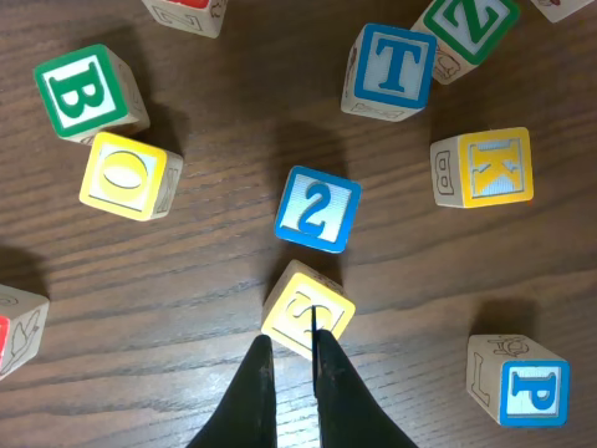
Hey, how wide's the block at (91, 95)?
Answer: about 38 millimetres
I'd like the distance from the camera to the block at (91, 95).
Answer: about 157 millimetres
